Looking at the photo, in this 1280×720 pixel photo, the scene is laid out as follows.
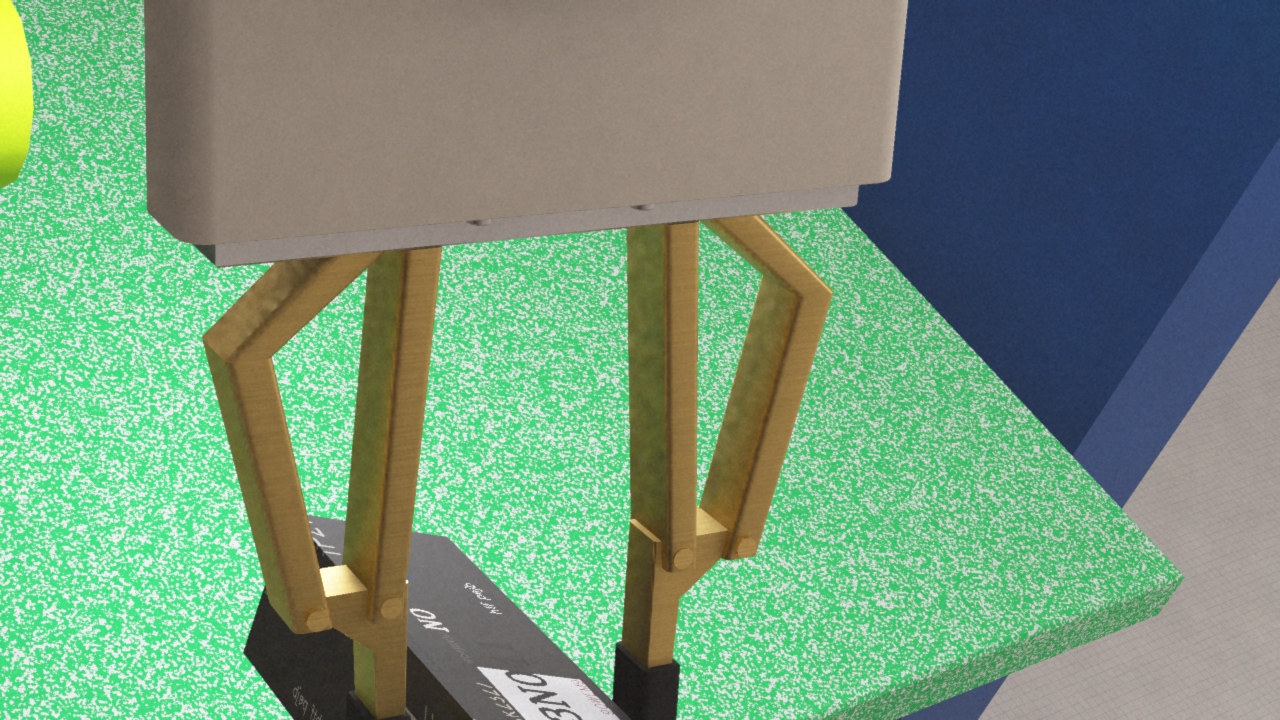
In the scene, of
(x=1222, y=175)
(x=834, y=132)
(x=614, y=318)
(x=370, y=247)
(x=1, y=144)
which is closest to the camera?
(x=370, y=247)

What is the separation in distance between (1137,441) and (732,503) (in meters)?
1.070

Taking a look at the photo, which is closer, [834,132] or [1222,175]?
[834,132]

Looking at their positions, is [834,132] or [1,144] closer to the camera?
[834,132]

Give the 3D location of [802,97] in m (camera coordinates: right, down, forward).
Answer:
(0.031, -0.051, 0.461)

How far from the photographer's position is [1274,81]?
1316 mm

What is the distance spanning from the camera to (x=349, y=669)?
0.524 meters

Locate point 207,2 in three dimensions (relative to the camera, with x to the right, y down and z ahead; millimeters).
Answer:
(-72, -60, 399)

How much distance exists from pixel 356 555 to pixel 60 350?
1.664 feet

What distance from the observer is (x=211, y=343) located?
0.437 m

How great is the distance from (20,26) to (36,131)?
0.804ft

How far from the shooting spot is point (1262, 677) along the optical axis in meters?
2.151

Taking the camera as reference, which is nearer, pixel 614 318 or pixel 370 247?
pixel 370 247

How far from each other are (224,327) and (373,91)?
0.178ft

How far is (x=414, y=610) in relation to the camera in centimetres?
52.7

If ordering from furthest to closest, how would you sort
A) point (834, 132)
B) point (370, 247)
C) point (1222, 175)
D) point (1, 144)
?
point (1222, 175), point (1, 144), point (834, 132), point (370, 247)

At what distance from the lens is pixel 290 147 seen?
41.5cm

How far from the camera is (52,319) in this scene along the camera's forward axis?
952 millimetres

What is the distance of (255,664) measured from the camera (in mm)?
564

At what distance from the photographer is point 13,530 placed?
865 millimetres

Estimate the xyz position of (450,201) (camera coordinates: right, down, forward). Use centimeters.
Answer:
(-3.4, -2.9, 43.3)

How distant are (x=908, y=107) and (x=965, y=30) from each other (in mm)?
71

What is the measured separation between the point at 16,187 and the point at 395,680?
58.9 centimetres
